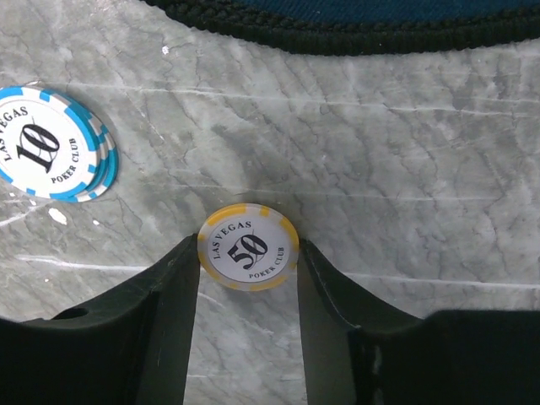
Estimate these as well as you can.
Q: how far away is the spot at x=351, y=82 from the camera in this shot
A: ~4.7 inches
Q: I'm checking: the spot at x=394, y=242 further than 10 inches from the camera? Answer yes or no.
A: no
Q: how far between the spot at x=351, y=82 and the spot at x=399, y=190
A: ~1.8 inches
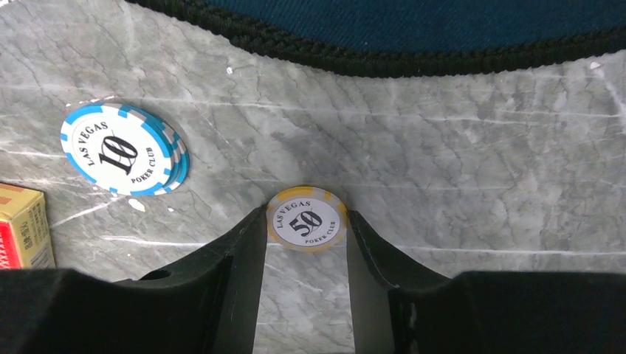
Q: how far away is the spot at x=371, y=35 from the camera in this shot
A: ~4.0 inches
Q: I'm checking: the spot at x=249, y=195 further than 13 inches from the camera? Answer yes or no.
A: no
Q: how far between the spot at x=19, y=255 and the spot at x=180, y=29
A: ~4.9 inches
